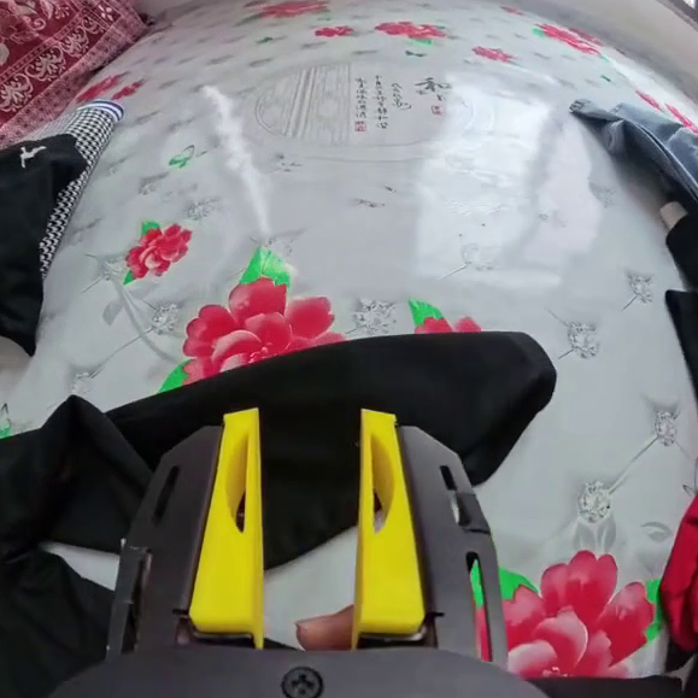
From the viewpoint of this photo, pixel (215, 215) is 315 mm away.
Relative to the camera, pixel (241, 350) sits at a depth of 251 mm.
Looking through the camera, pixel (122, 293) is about 284 mm away.
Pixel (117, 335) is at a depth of 264 mm.
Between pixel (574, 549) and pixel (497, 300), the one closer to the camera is pixel (574, 549).
